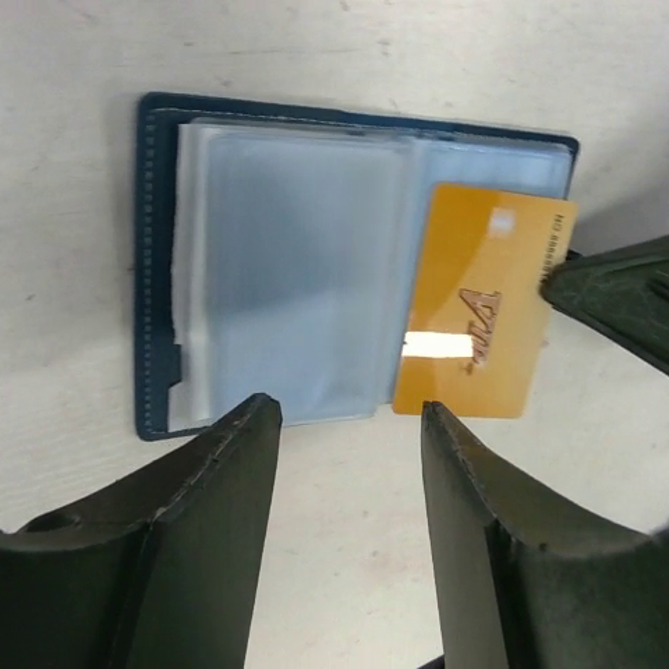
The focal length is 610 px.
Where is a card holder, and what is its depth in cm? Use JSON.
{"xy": [303, 289], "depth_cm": 18.7}
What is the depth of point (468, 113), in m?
0.201
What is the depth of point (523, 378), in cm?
23.6
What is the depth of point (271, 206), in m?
0.172
